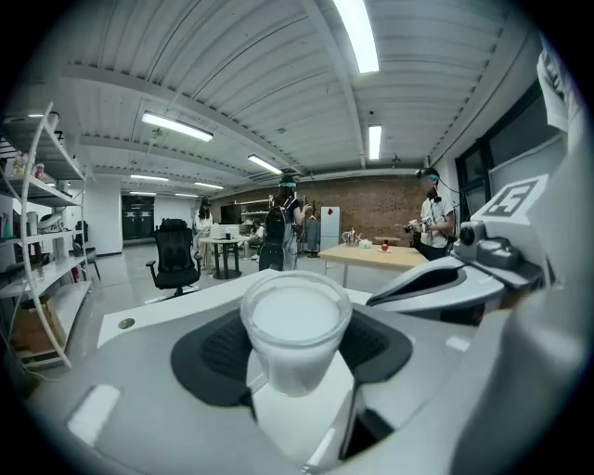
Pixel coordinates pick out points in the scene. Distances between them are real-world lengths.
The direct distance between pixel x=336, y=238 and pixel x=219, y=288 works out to 3269 mm.
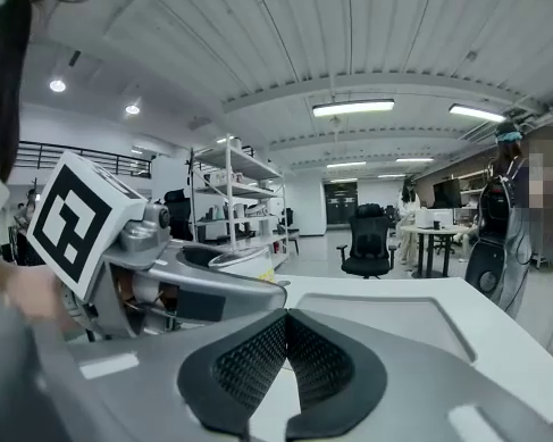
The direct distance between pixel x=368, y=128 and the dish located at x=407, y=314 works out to 3987 mm.
